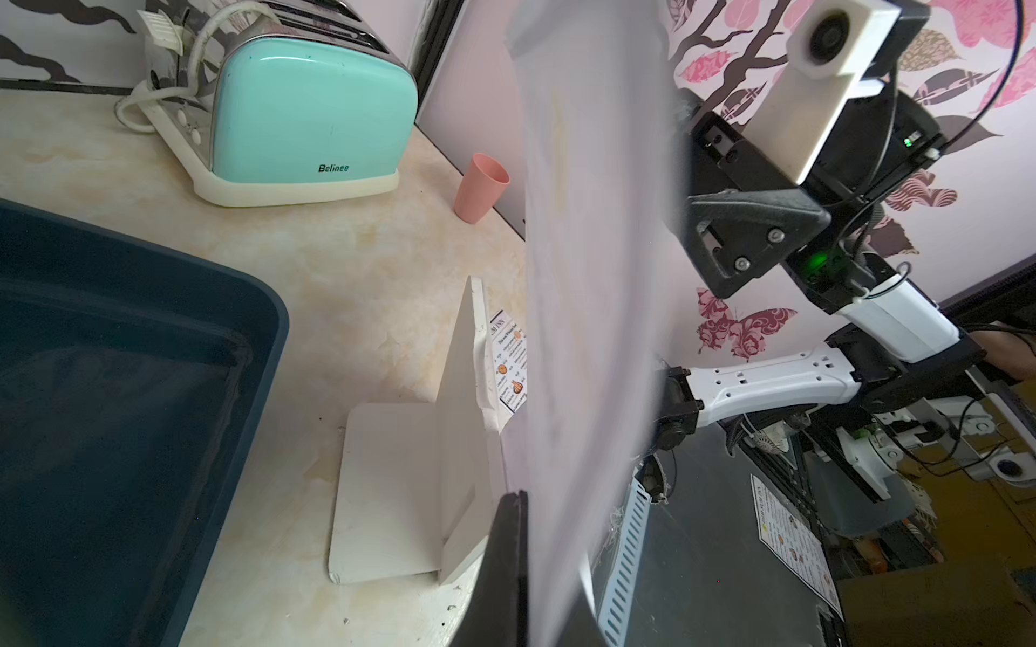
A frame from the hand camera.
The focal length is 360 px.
Horizontal move in the image needed to bring the dark blue rectangular plastic tray near (x=142, y=335) to the pink cup near (x=483, y=183): right.
For the pink cup near (x=483, y=183) to get to the mint toaster near (x=293, y=124), it must be dragged across the image to the left.
the depth move for the pink cup near (x=483, y=183) to reach the dark blue rectangular plastic tray near (x=142, y=335), relative to the camera, is closer
The vertical direction in the picture that takes the dark blue rectangular plastic tray near (x=142, y=335) to the mint toaster near (x=293, y=124) is up.
